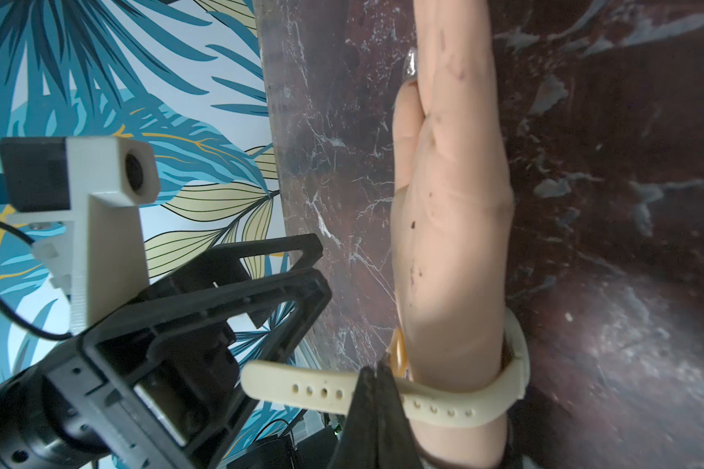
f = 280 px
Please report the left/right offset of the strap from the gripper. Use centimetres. 2.7 centimetres to the left
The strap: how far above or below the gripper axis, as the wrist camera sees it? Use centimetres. 0.8 centimetres down
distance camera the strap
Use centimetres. 10.1 centimetres
